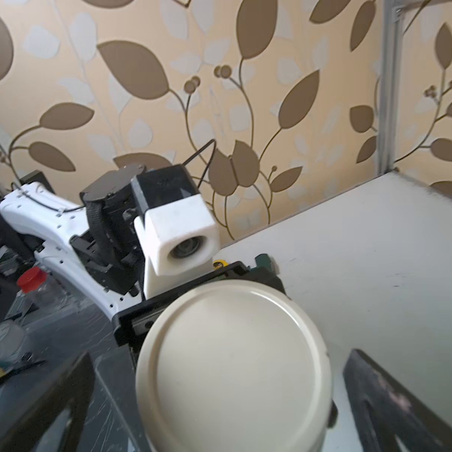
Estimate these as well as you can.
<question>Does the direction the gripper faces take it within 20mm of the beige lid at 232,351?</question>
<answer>yes</answer>
